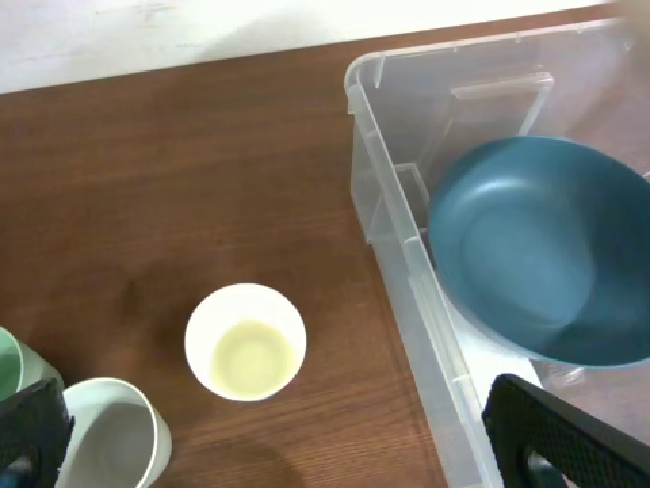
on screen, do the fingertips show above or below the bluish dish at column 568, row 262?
In the picture, the fingertips are below the bluish dish at column 568, row 262.

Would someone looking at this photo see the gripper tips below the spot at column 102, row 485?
No.

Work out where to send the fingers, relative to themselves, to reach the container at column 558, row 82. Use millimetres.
237 mm to the right, 34 mm up and 328 mm forward in the hand's frame.

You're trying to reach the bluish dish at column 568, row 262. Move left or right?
Looks like right.

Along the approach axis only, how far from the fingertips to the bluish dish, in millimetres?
Roughly 271 mm.

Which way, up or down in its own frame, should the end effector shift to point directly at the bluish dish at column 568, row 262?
In gripper coordinates, pointing straight at the bluish dish at column 568, row 262 requires the gripper to move down.

